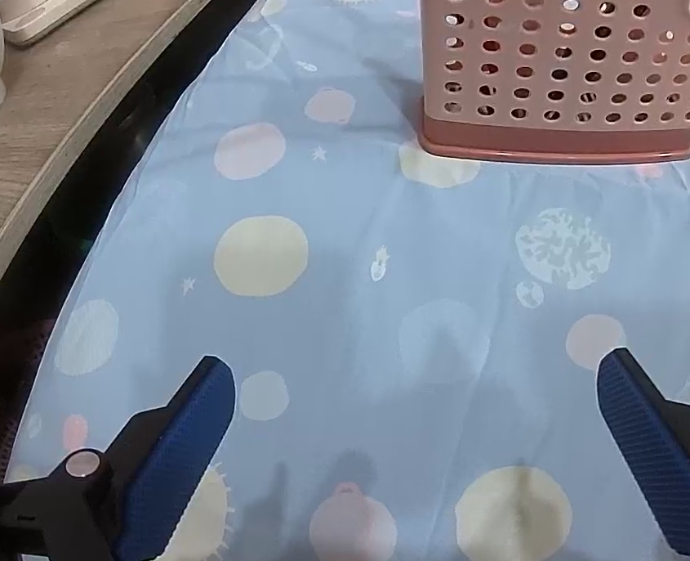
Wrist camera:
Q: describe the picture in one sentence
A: An open gripper with blue-padded fingers is over a light blue cloth printed with planets and stars, with a pink perforated basket at the top right and a wooden surface at the top left.
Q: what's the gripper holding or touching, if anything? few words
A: Not holding anything
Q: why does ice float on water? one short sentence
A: Ice is less dense than liquid water.
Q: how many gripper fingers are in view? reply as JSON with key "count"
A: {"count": 2}
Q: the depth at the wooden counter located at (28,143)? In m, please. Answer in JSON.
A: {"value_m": 0.300}
